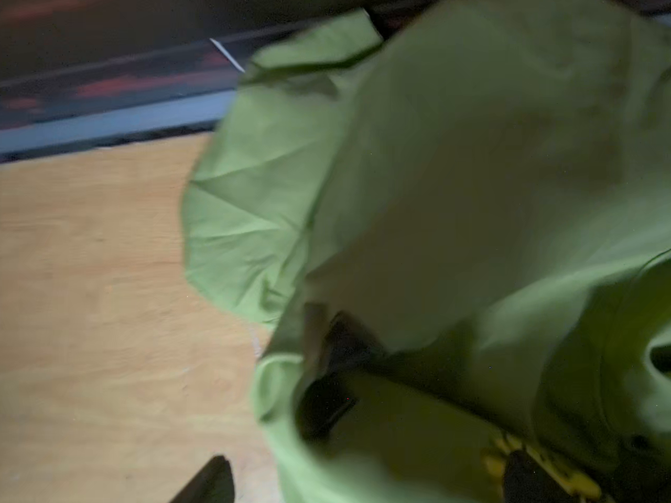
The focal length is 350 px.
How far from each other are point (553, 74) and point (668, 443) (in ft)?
0.488

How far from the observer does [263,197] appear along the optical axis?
21.4 cm

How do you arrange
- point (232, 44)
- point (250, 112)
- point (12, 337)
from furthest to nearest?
point (12, 337) > point (232, 44) > point (250, 112)

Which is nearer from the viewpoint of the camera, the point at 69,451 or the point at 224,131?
the point at 224,131

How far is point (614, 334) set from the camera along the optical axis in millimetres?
139

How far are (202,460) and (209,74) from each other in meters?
0.266

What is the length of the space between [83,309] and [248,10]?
0.241 meters

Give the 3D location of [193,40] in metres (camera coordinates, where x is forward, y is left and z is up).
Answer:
(0.239, 0.089, 0.125)

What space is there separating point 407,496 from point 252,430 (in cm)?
19.0

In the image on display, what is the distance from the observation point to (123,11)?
215mm

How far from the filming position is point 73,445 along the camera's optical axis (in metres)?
0.285

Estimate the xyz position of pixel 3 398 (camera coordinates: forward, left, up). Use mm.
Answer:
(303, 268, -113)

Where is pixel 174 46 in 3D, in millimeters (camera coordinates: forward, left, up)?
(244, 103, 123)

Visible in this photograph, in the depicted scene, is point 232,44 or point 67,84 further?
point 67,84

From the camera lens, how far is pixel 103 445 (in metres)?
0.278

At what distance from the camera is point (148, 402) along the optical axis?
273mm

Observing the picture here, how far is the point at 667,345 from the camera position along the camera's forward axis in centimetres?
12.9

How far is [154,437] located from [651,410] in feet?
0.999

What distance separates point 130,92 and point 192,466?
0.269 meters

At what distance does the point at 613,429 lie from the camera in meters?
0.136

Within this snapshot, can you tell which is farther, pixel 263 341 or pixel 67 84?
pixel 67 84

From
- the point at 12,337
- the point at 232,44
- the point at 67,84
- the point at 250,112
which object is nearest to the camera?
the point at 250,112

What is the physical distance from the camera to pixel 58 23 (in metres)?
0.222
